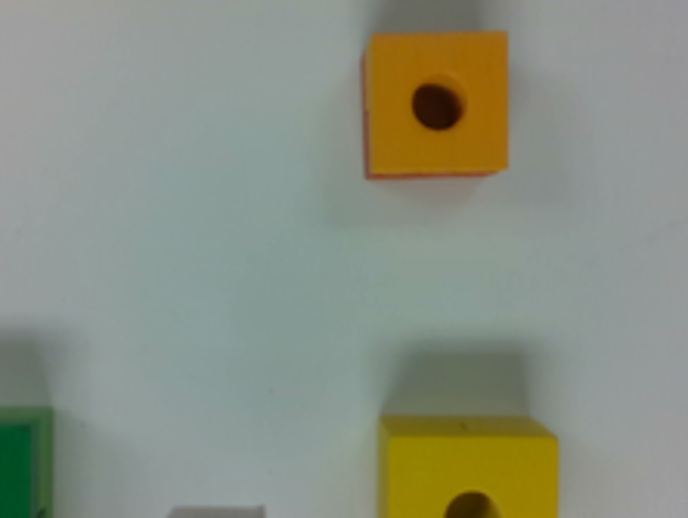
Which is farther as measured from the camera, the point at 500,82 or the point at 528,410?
the point at 528,410

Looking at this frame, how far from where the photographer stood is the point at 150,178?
0.303m

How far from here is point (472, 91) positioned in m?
0.279

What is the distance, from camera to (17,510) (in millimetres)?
274

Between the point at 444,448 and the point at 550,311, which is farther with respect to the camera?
the point at 550,311

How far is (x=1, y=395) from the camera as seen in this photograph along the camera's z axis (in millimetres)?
301

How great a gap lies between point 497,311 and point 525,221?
0.100ft

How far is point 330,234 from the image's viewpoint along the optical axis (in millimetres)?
307

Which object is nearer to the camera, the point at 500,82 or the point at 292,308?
the point at 500,82

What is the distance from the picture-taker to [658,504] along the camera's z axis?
0.315 m

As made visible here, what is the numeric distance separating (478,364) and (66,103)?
0.513 feet

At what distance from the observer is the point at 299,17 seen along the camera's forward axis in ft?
1.001

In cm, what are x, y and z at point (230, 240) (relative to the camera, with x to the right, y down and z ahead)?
(-3.6, -0.6, 30.5)

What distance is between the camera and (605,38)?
0.312 metres

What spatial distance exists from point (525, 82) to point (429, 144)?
2.01 inches

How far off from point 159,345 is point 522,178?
12.9 centimetres

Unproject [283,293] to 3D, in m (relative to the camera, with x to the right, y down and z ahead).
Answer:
(-0.020, 0.011, 0.306)

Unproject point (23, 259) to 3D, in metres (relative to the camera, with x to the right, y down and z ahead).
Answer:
(-0.102, 0.000, 0.301)

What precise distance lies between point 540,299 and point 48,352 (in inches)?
6.29

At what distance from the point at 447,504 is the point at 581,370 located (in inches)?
2.64

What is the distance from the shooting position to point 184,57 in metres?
0.303
